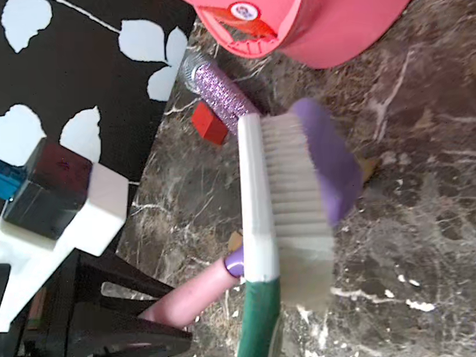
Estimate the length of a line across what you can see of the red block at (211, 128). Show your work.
Actual span: about 6.0 cm
Endpoints: (194, 109), (223, 142)
Span in the image = sqrt((223 - 194)^2 + (142 - 109)^2) = 44 px
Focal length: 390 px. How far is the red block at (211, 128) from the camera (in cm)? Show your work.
Depth = focal length * actual span / span in the image = 390 * 6.0 / 44 = 53.2 cm
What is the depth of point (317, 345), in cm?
29.9
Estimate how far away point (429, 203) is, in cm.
26.0
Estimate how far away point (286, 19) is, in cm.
28.3
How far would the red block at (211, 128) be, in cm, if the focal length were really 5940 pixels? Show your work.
Depth = focal length * actual span / span in the image = 5940 * 6.0 / 44 = 810.0 cm
